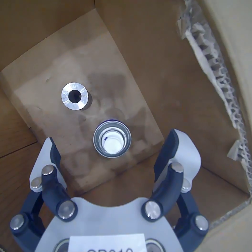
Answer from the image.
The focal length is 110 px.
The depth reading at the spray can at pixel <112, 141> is 11.2 centimetres.
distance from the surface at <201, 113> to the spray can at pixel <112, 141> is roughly 8.2 centimetres
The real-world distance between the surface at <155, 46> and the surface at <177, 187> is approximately 11.6 centimetres.
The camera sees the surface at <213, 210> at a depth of 10.3 centimetres.
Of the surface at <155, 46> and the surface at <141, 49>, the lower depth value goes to the surface at <155, 46>.
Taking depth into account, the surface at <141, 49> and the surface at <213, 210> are 17.7 centimetres apart.
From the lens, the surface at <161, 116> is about 19.2 centimetres away.
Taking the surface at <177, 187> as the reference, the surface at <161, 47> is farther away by 3.2 centimetres.
